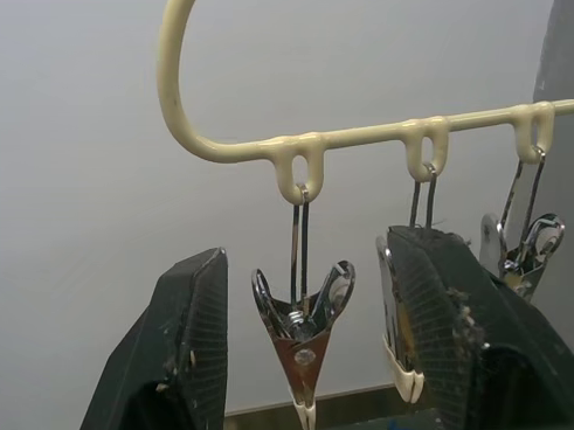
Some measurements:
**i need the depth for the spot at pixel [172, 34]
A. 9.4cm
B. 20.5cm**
A

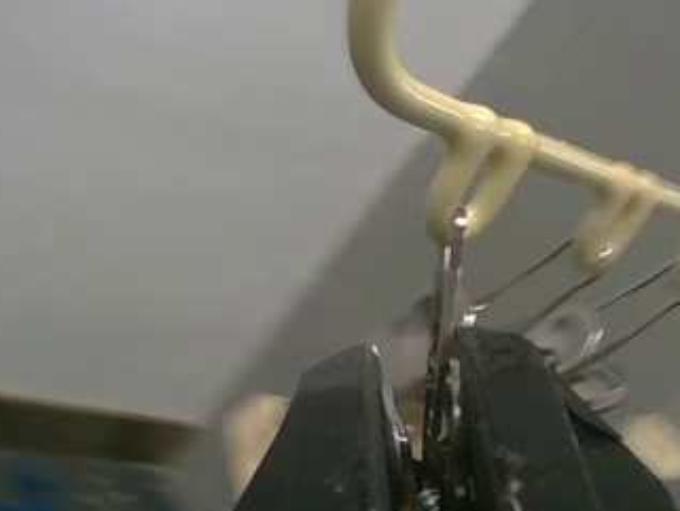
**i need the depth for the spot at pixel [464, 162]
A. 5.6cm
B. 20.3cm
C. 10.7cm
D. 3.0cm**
C

